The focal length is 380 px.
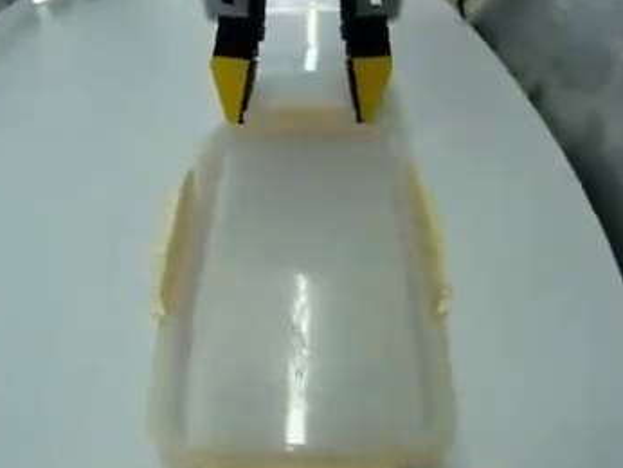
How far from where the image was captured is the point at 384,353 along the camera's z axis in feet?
0.456

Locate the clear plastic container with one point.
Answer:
(297, 319)

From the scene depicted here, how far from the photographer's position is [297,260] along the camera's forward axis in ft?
0.538

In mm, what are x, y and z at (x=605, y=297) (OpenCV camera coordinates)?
(157, 26, 157)

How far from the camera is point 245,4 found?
171mm

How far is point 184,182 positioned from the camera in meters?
0.192

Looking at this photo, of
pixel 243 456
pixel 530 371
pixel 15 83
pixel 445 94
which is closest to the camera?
pixel 243 456

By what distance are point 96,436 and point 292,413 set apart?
0.261 feet

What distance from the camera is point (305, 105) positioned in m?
0.237

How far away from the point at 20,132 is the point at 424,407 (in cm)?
34.7

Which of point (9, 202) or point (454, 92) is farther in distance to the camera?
point (454, 92)

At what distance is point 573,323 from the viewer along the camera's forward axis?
14.8cm

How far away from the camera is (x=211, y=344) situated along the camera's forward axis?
0.459 feet

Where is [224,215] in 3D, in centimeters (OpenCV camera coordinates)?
(-4.1, -1.0, 17.9)

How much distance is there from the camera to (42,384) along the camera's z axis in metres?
0.127

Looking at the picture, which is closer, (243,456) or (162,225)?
(243,456)

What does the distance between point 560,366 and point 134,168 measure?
0.244m

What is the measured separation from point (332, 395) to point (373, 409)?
16 mm
